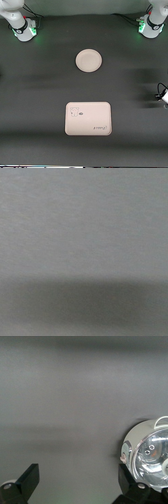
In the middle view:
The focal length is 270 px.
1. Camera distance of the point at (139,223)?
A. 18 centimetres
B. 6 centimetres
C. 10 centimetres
A. 18 centimetres
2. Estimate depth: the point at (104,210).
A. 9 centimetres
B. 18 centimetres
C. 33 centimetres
B. 18 centimetres
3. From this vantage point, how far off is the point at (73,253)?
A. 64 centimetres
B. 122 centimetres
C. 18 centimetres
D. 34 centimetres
C. 18 centimetres
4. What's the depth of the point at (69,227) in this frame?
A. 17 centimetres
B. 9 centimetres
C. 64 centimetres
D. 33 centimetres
A. 17 centimetres
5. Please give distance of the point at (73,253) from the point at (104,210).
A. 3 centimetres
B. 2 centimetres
A. 3 centimetres
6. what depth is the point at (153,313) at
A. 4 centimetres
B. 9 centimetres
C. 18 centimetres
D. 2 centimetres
C. 18 centimetres
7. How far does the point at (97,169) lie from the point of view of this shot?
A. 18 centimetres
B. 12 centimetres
A. 18 centimetres
